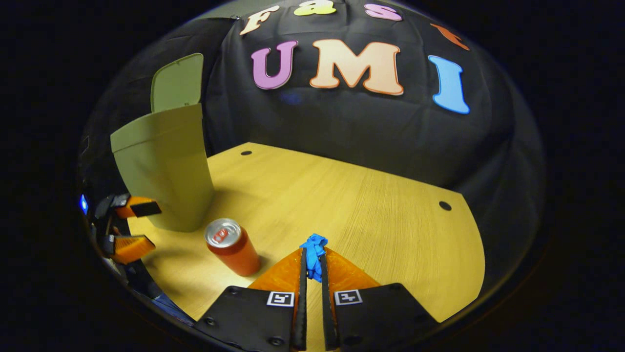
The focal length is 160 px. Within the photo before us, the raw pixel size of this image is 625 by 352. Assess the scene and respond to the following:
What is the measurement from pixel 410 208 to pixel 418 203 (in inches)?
1.91

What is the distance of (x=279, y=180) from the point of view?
1.620 feet

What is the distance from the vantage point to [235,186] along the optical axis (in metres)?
0.447

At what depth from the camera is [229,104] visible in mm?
772

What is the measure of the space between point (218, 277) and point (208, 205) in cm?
22.7

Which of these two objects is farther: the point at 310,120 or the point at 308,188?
the point at 310,120

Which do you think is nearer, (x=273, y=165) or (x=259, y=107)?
(x=273, y=165)

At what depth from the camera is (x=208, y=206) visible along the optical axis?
340 millimetres

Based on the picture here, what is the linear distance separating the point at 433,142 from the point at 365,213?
402 mm

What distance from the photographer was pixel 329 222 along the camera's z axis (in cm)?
33.2

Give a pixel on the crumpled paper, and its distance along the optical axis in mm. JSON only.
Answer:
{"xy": [314, 249], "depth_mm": 131}

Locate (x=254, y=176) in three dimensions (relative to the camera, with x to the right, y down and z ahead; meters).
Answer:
(-0.200, -0.015, 0.511)

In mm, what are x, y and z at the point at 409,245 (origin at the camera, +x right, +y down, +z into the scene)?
(212, 159, 257)

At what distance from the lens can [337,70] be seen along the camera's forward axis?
1.435ft

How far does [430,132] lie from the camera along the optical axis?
40.3cm

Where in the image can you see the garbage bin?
(164, 169)

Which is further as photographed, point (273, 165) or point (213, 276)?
point (273, 165)

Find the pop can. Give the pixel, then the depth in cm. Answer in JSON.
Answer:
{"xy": [232, 246], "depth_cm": 15.5}

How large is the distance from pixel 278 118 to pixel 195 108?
503 mm

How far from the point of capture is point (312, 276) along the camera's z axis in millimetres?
99

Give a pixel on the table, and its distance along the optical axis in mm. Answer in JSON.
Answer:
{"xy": [381, 209], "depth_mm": 372}
